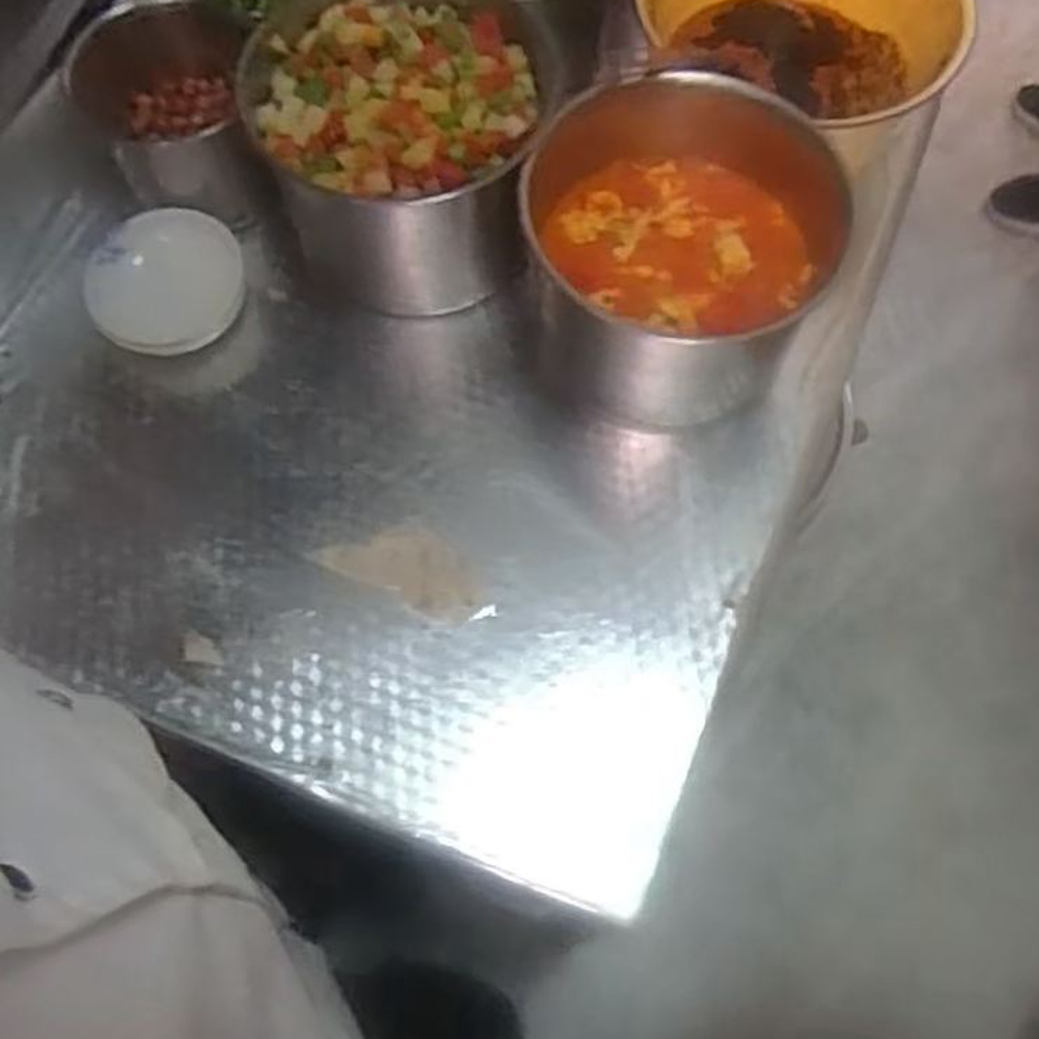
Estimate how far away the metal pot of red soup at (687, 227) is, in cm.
57.4
